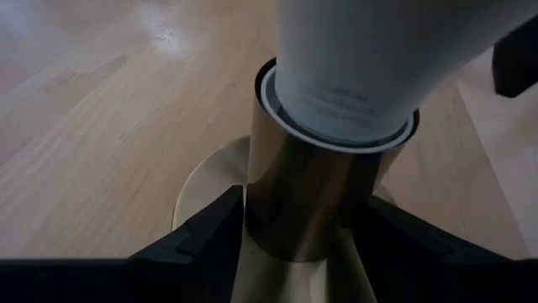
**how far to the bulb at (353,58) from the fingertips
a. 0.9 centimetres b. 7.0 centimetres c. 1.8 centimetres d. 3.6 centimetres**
b. 7.0 centimetres

